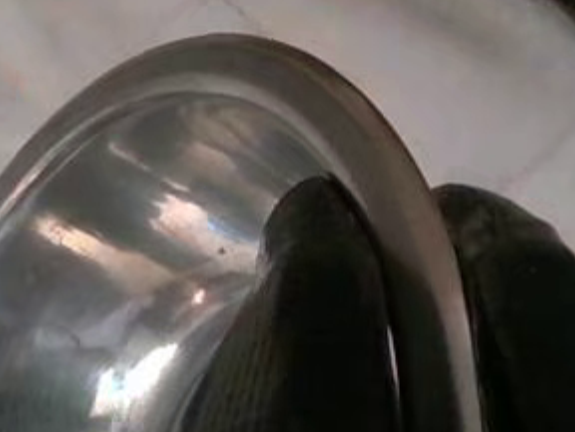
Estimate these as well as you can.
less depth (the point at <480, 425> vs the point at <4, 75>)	point at <480, 425>
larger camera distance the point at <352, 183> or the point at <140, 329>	point at <140, 329>
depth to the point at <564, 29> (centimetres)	78.9
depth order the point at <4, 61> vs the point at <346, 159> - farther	point at <4, 61>
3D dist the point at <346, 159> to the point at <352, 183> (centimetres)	0.4
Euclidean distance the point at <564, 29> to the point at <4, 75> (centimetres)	53.7
